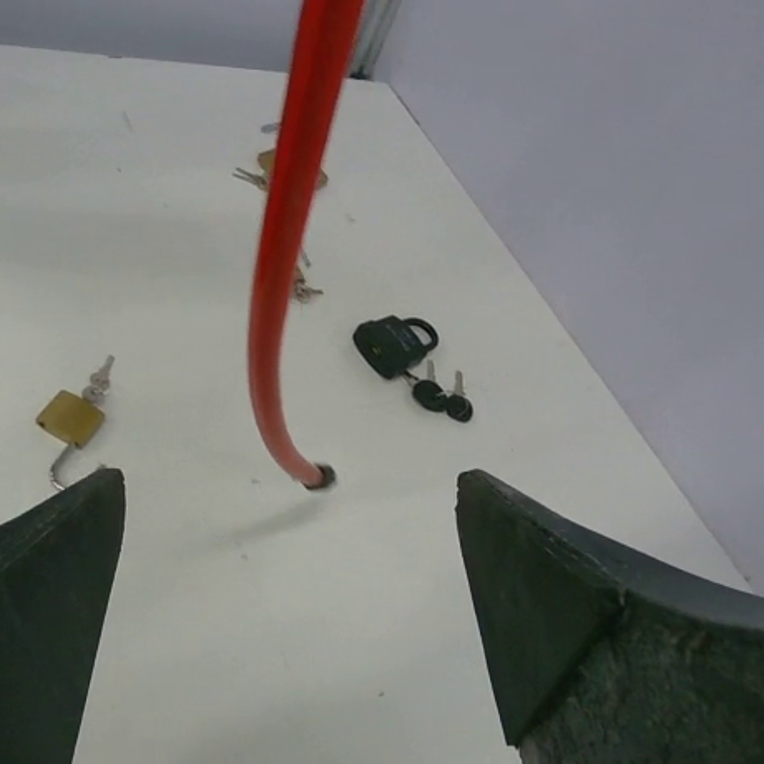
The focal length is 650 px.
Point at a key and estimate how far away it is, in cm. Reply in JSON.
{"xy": [459, 407], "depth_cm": 59.9}
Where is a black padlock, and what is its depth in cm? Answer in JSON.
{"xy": [389, 341], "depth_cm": 59.0}
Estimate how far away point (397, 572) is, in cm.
48.7
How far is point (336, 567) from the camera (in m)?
0.47
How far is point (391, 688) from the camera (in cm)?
43.4
